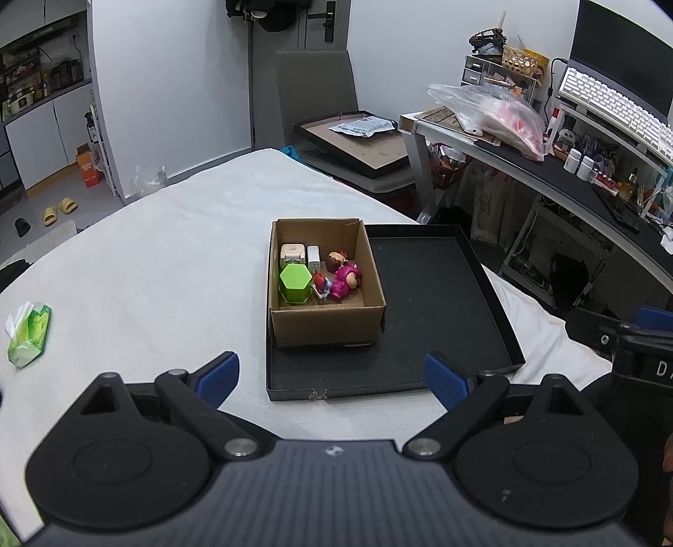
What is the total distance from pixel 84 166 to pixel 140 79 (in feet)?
3.04

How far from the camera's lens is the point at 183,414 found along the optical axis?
0.07 meters

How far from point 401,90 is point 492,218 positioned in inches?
24.21

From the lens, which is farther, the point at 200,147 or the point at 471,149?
the point at 200,147

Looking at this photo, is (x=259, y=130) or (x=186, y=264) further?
(x=259, y=130)

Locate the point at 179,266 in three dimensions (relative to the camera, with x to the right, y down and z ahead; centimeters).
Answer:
(-30.7, -2.7, 57.3)

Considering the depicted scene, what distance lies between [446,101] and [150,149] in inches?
61.18

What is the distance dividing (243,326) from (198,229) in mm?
302

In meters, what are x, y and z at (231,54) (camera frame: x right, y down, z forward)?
(-0.593, -1.317, 1.400)

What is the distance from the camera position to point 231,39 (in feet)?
4.38

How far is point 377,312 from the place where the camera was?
1.349 feet

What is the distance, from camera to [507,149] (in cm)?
55.8

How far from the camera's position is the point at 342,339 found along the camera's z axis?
44.8 centimetres

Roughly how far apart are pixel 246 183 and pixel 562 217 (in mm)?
897

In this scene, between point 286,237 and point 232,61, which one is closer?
point 286,237

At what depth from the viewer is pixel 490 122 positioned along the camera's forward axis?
54.5 cm

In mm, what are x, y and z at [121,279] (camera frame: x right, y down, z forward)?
(-437, -3, 540)

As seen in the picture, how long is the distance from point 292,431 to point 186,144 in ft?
5.70

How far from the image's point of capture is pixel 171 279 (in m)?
0.55

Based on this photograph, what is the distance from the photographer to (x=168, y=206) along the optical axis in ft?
2.36

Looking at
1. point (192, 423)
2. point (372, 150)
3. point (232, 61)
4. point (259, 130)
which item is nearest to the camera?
point (192, 423)

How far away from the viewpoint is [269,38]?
1.32m

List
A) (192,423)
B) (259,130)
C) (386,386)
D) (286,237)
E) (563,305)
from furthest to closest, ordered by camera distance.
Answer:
(259,130) → (563,305) → (286,237) → (386,386) → (192,423)
